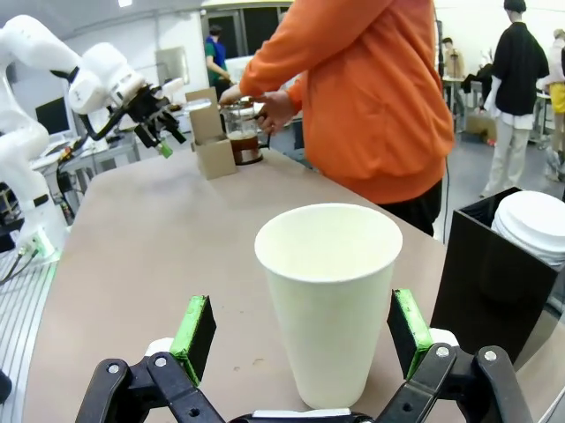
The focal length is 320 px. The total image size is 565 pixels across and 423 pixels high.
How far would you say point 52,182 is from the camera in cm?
213.2

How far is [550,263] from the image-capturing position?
0.188m

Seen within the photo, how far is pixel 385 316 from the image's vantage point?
1.101 ft

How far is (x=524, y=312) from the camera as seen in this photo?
7.48 inches

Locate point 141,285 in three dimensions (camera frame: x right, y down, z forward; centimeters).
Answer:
(-20.6, 9.8, 43.6)

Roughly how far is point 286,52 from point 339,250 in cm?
48.9

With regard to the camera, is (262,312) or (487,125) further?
(487,125)

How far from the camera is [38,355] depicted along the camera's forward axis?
311mm

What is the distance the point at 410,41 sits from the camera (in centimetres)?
51.3

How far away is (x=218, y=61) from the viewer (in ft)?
13.594

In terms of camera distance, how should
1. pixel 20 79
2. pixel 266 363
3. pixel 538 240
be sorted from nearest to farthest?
pixel 538 240
pixel 266 363
pixel 20 79

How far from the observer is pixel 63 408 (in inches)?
9.61

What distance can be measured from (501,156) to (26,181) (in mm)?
2981

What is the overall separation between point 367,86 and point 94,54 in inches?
24.50

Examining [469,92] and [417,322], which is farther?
[469,92]

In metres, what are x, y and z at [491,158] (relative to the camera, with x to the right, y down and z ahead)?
(2.658, -0.781, 3.443)

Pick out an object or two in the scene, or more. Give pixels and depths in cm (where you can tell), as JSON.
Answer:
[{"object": "glass pitcher", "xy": [241, 135]}, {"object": "carrier", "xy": [212, 146], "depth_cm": 77.6}]

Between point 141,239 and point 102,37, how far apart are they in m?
6.670
